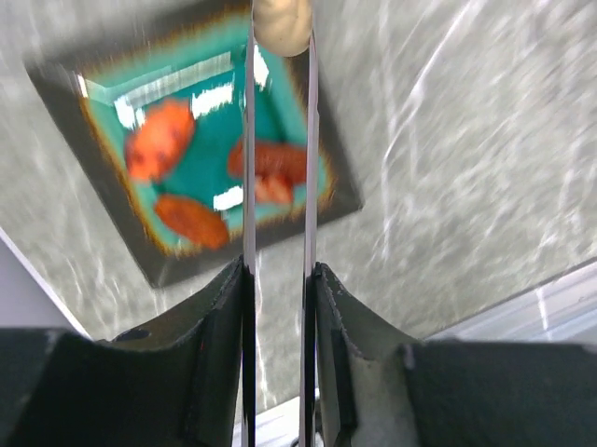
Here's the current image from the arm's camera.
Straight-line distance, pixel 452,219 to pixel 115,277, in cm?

34.4 centimeters

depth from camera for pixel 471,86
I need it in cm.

33.7 centimeters

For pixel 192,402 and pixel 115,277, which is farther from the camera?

pixel 115,277

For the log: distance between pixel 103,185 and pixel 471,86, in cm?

33.8 centimeters

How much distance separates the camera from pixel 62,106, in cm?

27.7 centimeters

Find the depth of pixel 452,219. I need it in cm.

38.0 centimeters

